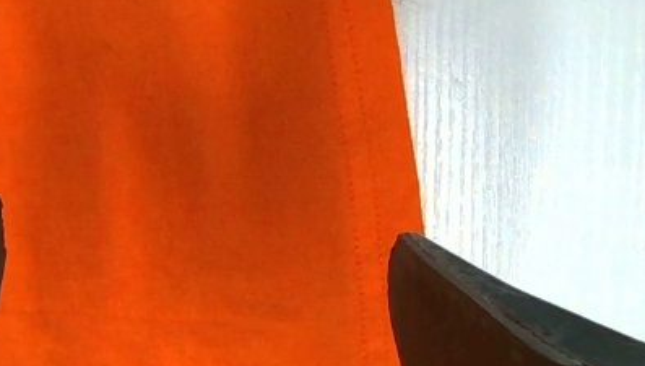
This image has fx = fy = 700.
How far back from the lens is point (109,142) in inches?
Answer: Point (109,142) sits about 8.0 inches away.
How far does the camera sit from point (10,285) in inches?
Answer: Maybe 8.2 inches.
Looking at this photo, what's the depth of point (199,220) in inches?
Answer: Approximately 8.3 inches.
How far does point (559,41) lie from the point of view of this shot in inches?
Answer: About 8.5 inches from the camera.
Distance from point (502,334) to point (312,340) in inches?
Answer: They're about 5.1 inches apart.
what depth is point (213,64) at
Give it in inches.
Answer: Looks like 8.0 inches.
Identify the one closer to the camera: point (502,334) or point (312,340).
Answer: Point (502,334) is nearer the lens.
